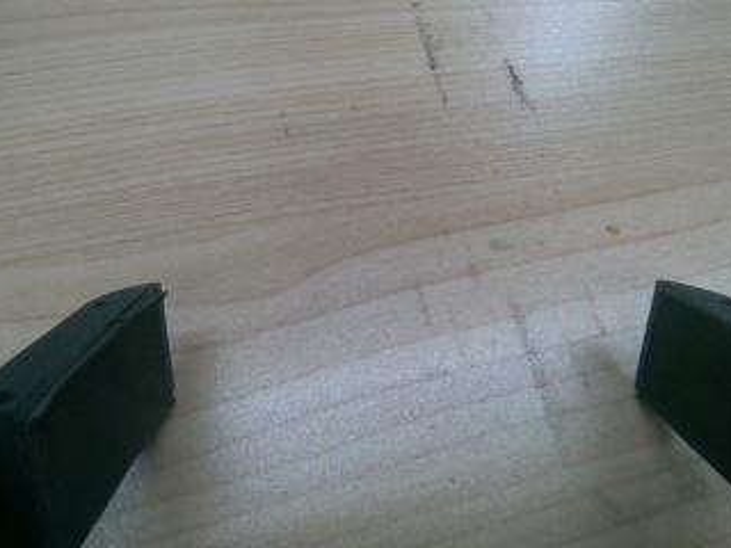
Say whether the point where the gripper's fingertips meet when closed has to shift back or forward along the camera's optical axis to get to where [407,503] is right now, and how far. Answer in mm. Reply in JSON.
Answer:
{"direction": "back", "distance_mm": 25}

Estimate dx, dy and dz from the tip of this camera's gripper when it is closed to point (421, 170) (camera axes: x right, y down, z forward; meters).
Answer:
(0.007, -0.033, 0.009)

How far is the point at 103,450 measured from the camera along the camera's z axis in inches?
2.58

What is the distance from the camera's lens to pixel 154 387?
0.257 ft

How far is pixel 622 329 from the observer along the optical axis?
0.104m

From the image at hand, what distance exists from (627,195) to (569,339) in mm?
42

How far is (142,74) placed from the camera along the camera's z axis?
13.6 cm

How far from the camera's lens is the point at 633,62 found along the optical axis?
141 mm

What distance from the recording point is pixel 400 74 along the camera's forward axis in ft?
0.451

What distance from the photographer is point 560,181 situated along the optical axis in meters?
0.122

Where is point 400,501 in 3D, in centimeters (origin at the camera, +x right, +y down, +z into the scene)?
(0.6, 4.1, 8.9)

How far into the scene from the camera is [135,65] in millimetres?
138

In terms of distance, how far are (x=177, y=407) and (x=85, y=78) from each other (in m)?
0.099

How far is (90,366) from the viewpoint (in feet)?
0.205

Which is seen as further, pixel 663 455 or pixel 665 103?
pixel 665 103

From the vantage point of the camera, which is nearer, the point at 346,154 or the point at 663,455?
the point at 663,455

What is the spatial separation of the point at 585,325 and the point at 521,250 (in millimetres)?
21

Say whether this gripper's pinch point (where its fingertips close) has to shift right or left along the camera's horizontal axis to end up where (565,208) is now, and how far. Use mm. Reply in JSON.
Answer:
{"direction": "right", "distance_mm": 40}

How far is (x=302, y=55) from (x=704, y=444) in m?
0.129

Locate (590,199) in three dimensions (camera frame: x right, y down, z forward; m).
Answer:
(0.054, -0.018, 0.119)

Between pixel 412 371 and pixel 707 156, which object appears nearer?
pixel 412 371

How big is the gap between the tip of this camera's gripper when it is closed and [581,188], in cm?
5.4

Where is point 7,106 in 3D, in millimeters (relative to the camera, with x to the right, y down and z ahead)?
(-97, -45, 130)

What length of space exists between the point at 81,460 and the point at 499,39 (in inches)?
5.68

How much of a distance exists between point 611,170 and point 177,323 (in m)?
0.109
